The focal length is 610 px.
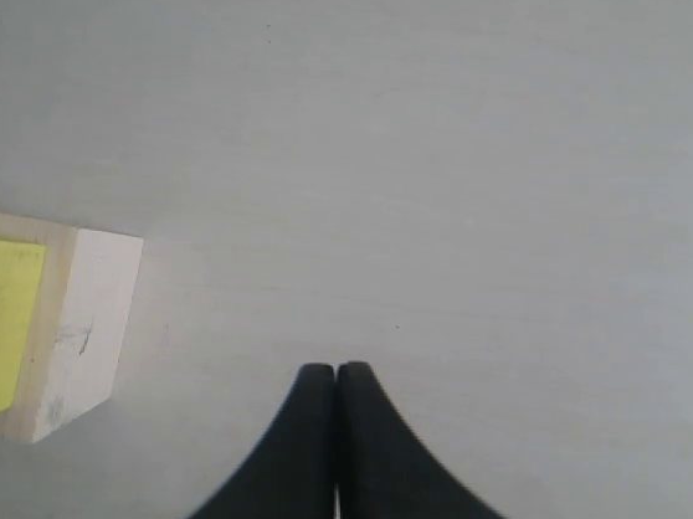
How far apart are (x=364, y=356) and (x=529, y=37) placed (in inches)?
7.05

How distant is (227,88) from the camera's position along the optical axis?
12.01 inches

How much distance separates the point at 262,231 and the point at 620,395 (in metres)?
0.192

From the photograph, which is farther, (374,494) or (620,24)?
(620,24)

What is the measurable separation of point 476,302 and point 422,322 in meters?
0.028

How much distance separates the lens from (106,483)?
302 mm

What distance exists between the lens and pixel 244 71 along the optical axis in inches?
12.02

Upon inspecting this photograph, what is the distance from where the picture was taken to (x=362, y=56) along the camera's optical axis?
0.306 m

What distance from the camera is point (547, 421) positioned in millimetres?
305

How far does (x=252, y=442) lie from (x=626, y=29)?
0.276 metres

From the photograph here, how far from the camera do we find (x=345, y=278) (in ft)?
0.999

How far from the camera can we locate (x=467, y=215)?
0.306m

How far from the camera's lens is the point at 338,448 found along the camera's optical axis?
0.335ft

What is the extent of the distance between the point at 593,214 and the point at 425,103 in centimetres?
9.9

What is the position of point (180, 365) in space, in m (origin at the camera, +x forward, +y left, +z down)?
(0.303, 0.082, 0.052)

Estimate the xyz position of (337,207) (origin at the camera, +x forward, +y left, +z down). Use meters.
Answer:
(0.305, 0.005, -0.026)

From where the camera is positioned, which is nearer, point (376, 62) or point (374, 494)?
point (374, 494)

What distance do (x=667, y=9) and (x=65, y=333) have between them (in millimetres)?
316

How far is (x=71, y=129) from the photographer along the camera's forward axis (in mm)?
304

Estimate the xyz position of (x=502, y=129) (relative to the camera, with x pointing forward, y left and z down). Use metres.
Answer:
(0.306, -0.078, -0.065)
